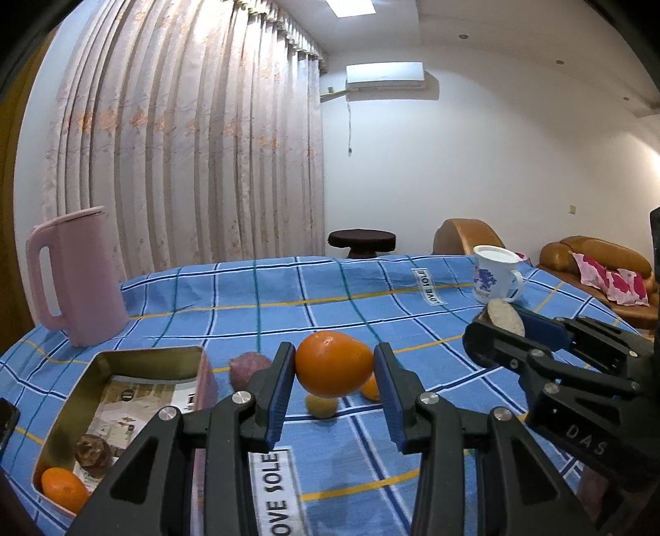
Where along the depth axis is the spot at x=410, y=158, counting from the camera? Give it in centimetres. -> 229.2cm
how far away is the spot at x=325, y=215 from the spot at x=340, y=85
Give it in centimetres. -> 154.3cm
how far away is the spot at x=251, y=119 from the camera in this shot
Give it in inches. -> 54.6in
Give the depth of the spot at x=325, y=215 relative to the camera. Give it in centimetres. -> 273.2cm
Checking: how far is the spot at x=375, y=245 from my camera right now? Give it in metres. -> 2.169m
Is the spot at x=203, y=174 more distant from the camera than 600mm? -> Yes
